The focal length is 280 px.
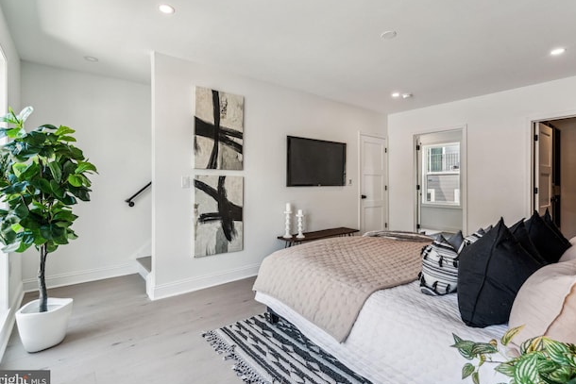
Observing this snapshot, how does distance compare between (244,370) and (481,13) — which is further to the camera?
(481,13)

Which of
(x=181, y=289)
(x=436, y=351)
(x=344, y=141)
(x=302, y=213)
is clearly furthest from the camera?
(x=344, y=141)

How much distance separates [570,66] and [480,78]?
857 millimetres

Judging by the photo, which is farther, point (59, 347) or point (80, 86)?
point (80, 86)

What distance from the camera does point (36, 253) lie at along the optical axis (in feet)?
10.2

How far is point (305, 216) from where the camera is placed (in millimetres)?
4171

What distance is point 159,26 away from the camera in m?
2.41

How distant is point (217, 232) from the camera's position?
10.7ft

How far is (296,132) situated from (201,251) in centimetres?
205

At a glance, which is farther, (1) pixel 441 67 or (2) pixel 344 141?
(2) pixel 344 141

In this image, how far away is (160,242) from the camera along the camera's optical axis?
2.92m

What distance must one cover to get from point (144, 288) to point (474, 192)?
4.76 metres

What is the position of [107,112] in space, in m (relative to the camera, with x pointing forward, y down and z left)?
(3.50, -0.98, 2.24)

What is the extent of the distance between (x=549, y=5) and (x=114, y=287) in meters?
4.71

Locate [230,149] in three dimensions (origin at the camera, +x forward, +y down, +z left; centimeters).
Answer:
(335, -50, 68)

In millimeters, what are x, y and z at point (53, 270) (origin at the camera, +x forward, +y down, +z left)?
(3216, 890, 2662)

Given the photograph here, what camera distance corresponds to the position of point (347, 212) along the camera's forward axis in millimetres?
4729

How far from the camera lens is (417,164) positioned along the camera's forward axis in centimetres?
512

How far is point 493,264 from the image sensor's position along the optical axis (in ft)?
3.99

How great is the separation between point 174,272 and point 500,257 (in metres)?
2.83

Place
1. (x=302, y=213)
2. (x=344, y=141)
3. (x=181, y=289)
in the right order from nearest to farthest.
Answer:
1. (x=181, y=289)
2. (x=302, y=213)
3. (x=344, y=141)

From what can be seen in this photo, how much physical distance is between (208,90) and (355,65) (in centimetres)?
168

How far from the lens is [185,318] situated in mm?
2470
